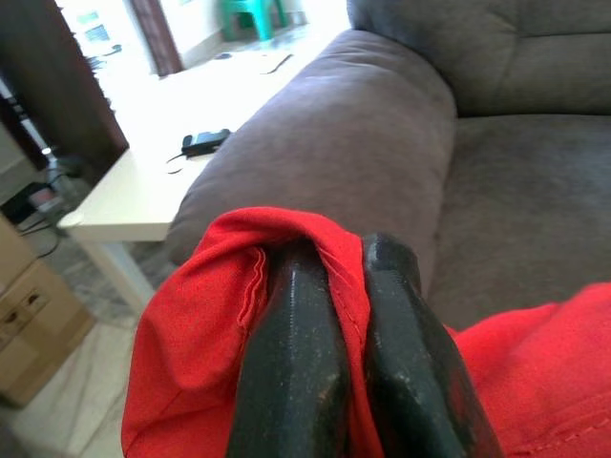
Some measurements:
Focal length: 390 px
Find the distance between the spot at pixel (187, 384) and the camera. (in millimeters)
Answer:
85 mm
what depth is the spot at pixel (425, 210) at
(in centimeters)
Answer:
43 cm
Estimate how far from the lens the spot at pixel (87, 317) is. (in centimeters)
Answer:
101 cm
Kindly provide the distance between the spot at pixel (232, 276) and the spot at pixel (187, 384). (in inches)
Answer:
1 in
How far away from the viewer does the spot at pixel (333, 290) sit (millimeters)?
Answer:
65 mm
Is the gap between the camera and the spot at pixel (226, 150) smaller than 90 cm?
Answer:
yes
